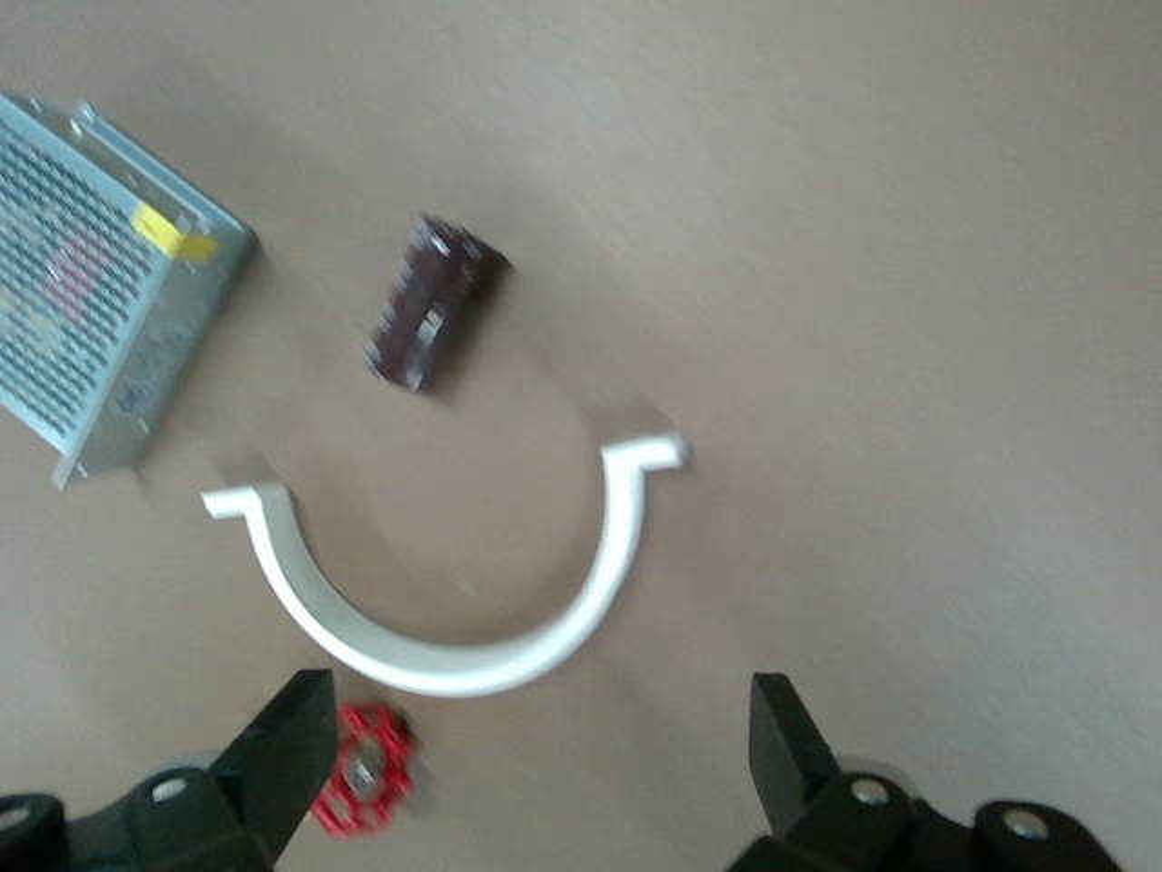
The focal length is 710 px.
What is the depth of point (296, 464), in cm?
30.8
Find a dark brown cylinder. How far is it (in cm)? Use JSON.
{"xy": [431, 304], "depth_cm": 25.8}
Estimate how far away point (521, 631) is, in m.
0.298
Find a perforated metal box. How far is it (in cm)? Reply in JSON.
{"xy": [91, 327], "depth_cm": 27.6}
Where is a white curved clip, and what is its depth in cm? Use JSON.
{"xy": [458, 671], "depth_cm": 29.2}
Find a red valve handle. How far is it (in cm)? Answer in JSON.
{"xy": [364, 794], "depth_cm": 28.7}
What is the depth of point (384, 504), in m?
0.302
